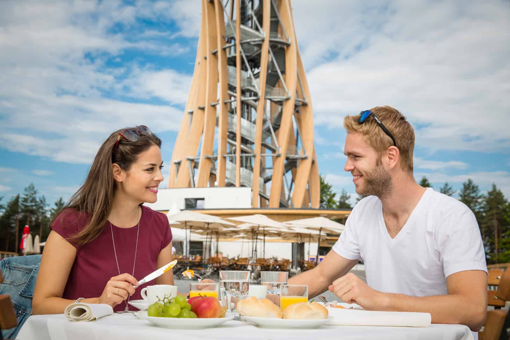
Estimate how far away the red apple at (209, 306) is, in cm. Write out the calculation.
Edge pixels: (191, 308), (225, 308)
Physical size ≈ 11.3 cm
Size in pixels = 225 - 191 = 34 px
Focal length ≈ 450 px
Distance = focal length × physical size / size in pixels = 450 × 11.3 / 34 = 149.6 cm
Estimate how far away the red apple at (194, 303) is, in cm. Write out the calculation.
Edge pixels: (201, 296), (191, 310)
Physical size ≈ 5.8 cm
Size in pixels = √((201 - 191)² + (310 - 296)²) = 17 px
Distance = focal length × physical size / size in pixels = 450 × 5.8 / 17 = 153.5 cm
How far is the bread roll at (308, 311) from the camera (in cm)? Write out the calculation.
Edge pixels: (282, 311), (328, 310)
Physical size ≈ 14.9 cm
Size in pixels = √((328 - 282)² + (311 - 310)²) = 46 px
Distance = focal length × physical size / size in pixels = 450 × 14.9 / 46 = 145.8 cm
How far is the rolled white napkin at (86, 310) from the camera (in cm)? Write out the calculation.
Edge pixels: (64, 312), (113, 312)
Physical size ≈ 16.9 cm
Size in pixels = 113 - 64 = 49 px
Distance = focal length × physical size / size in pixels = 450 × 16.9 / 49 = 155.2 cm
